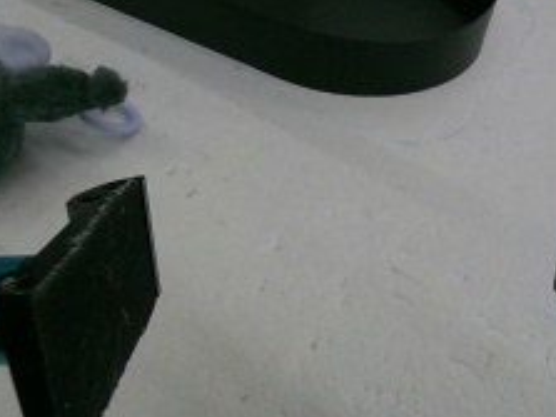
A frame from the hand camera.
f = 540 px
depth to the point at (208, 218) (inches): 8.2
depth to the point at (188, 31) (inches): 11.3
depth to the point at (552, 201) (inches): 8.6
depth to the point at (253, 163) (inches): 9.1
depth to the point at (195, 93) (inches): 10.3
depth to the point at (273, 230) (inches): 8.1
